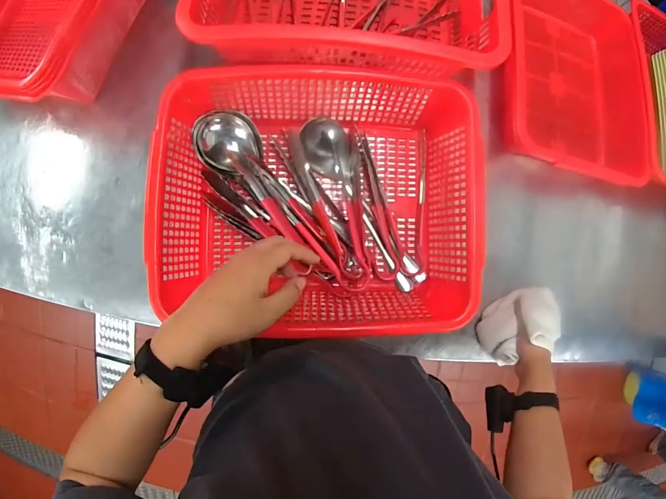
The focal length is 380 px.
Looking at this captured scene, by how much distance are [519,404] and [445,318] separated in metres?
0.17

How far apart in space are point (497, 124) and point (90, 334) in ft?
5.28

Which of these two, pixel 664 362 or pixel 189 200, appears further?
pixel 664 362

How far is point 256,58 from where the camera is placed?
519mm

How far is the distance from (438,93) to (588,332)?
550 millimetres

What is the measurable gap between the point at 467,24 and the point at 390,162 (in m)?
0.27

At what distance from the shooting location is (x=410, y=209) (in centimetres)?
59.3

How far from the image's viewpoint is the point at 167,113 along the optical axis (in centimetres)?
44.4

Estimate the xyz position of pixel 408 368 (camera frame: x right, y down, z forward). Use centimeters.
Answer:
(7.6, 12.3, 37.5)

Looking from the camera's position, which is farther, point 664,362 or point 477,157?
point 664,362

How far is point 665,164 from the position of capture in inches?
20.90

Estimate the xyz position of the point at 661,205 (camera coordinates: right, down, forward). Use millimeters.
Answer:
(752, -105, 640)

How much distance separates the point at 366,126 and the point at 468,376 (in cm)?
132.4

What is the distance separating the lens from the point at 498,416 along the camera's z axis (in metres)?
0.47

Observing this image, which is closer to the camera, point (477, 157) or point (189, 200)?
point (477, 157)

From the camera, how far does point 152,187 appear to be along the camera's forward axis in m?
0.44

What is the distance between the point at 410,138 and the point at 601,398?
1870mm

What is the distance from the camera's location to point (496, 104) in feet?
1.99

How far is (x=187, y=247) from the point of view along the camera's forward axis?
527mm

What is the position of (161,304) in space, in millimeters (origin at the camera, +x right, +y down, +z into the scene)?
(-215, 67, 442)

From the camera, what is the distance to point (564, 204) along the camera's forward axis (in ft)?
2.06

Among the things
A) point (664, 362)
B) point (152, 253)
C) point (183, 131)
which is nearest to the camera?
point (152, 253)

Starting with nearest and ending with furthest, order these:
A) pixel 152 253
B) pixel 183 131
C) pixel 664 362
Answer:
pixel 152 253 → pixel 183 131 → pixel 664 362
